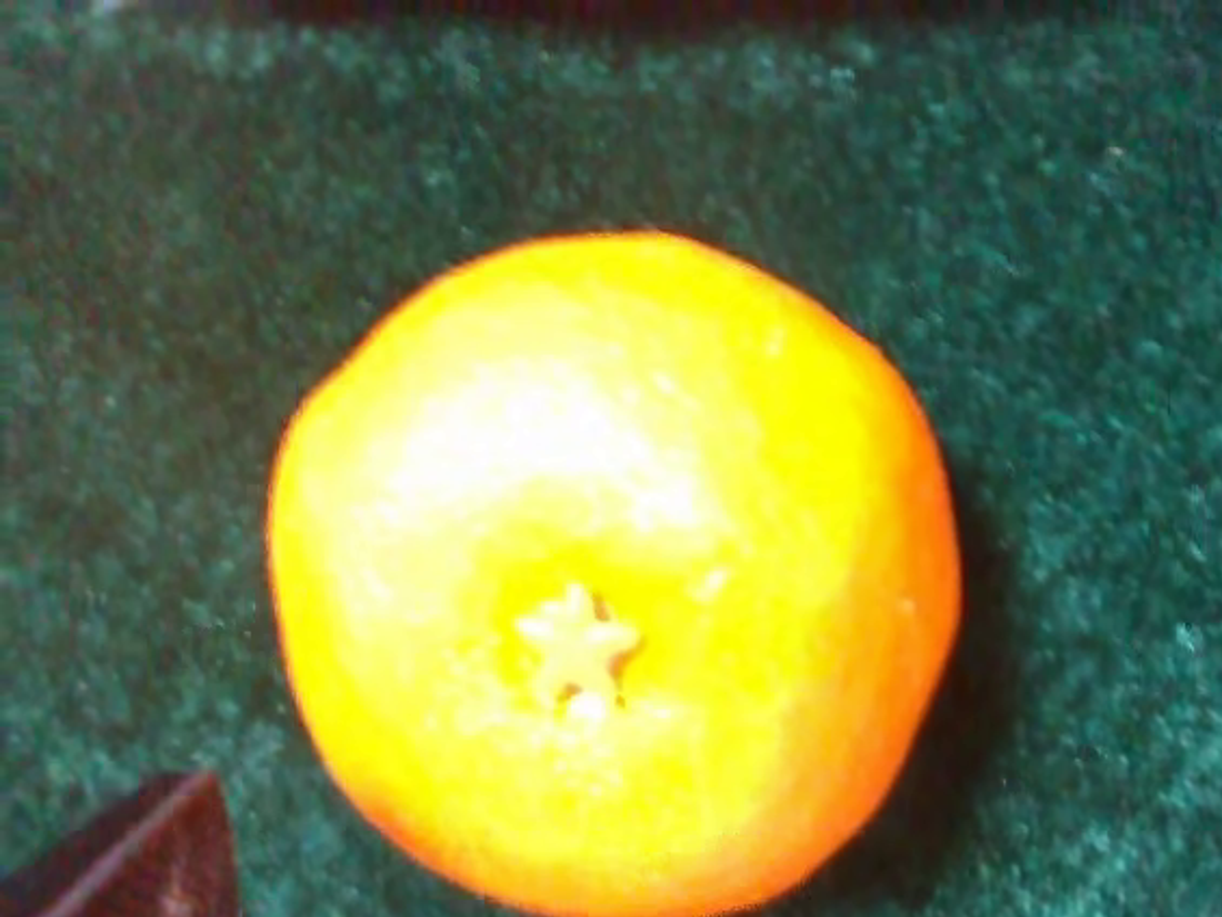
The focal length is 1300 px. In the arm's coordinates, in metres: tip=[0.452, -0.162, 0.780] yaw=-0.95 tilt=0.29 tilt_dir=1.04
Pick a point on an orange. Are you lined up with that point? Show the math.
Orange: pixel (617, 567)
Where the gripper would land: (743, 833)
Gap right in the picture ≈ -0.011 m
Gap up in the picture ≈ 0.026 m
Picture right, in the arm's axes = (cos(yaw), sin(yaw)) = (cos(-0.95), sin(-0.95)) = (0.582, -0.813)
Picture up, in the arm's axes = (-sin(yaw), cos(yaw)) = (0.813, 0.582)
Move = gap right × picture right + gap up × picture up = -0.011 × (0.582, -0.813) + 0.026 × (0.813, 0.582) = (0.015, 0.024) m
Target = tip + move = (0.452, -0.162) + (0.015, 0.024) = (0.467, -0.138) m
Length of the move = √(0.015² + 0.024²) = 0.028 m
Lined up (within 0.02 m)? 0.028 ≥ 0.02, so no
